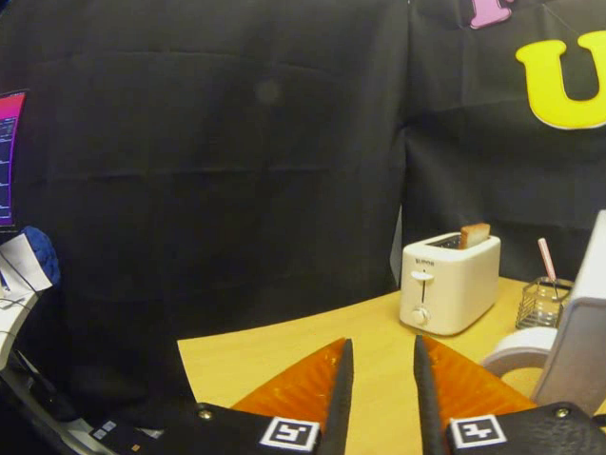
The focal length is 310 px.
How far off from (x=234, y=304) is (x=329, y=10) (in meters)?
1.086

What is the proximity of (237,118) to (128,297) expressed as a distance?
611 millimetres

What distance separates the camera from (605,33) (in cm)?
30.6

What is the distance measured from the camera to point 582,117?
43.2 centimetres

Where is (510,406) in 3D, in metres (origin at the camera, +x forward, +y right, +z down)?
(0.068, 0.061, 0.070)

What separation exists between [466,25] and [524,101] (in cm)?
42.5

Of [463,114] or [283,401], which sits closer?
[283,401]

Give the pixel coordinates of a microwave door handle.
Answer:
(518,353)

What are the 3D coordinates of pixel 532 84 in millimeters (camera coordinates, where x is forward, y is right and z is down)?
(538, 540, -418)

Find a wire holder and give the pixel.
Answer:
(542, 301)

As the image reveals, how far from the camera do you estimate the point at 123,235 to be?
71.3 cm

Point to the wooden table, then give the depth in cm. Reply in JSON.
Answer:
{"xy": [262, 367], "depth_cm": 40.1}

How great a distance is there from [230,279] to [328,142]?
513mm

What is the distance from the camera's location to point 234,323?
2.719 ft

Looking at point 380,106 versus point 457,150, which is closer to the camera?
point 457,150

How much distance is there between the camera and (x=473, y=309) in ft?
1.514

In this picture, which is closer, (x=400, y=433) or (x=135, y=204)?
(x=400, y=433)

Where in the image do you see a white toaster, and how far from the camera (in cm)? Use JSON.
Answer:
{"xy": [447, 282], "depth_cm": 42.6}

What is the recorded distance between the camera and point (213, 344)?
46.5cm

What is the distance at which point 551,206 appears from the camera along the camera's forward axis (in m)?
0.552

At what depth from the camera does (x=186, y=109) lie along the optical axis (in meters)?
0.725
